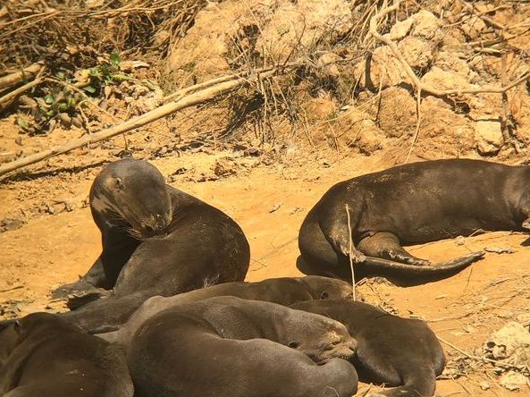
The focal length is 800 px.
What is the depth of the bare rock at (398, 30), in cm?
618.4
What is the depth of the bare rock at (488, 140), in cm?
569.1
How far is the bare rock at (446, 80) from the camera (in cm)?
589.8
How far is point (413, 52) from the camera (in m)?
6.105
